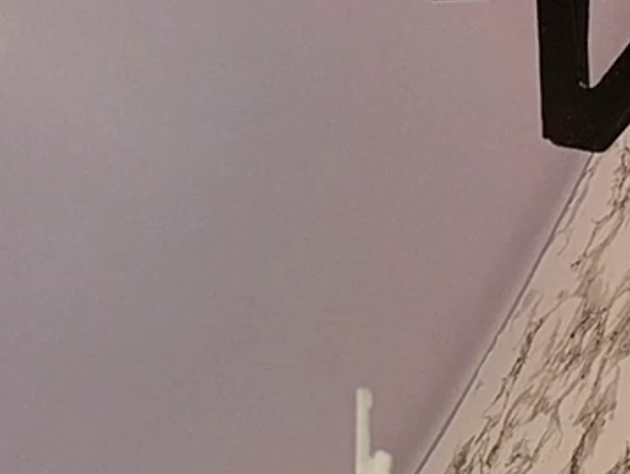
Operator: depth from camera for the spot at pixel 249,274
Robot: 0.660 metres.
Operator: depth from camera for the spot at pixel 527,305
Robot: 0.622 metres.
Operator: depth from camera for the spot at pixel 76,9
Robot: 0.627 metres.
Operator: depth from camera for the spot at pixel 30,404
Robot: 0.642 metres.
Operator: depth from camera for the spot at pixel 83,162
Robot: 0.637 metres.
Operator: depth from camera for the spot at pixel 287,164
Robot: 0.658 metres.
